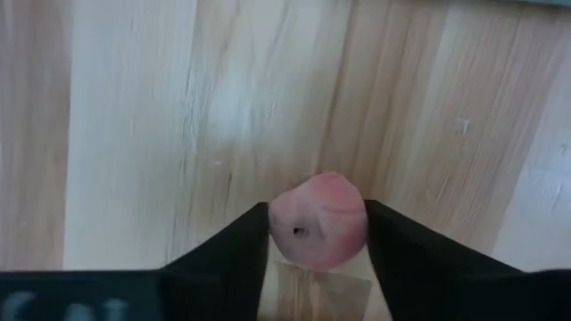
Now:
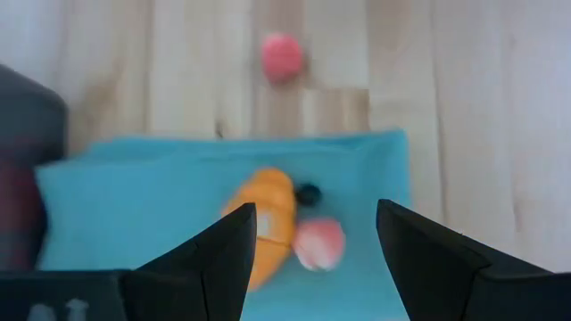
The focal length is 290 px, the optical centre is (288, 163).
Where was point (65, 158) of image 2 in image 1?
out of view
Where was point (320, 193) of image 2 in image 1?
out of view
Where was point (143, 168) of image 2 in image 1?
out of view
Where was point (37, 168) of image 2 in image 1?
out of view
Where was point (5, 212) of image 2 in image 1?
out of view
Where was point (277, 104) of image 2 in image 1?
out of view
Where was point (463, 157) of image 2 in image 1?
out of view
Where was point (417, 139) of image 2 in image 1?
out of view
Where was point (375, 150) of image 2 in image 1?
out of view
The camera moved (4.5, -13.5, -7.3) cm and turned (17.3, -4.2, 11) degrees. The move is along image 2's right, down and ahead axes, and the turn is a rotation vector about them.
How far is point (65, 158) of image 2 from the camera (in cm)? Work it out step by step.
Same point in image 1: out of view, so can't triangulate
Depth by eye ≈ 20.7 cm
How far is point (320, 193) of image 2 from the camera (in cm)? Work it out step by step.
Same point in image 1: out of view, so can't triangulate
Depth by eye ≈ 17.8 cm
